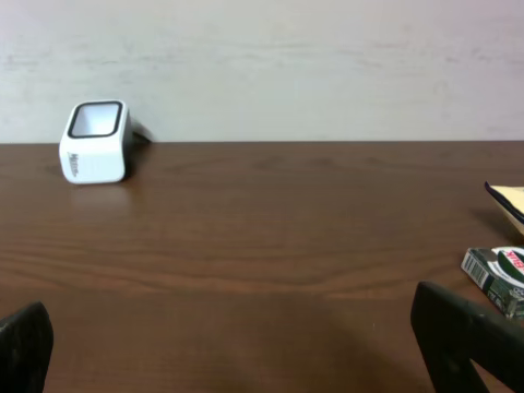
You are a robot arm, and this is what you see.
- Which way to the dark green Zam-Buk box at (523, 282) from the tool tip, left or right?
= right
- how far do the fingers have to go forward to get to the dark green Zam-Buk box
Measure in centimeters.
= 15.9
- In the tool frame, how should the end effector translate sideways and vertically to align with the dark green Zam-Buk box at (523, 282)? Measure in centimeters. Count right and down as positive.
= (24.4, 11.1)
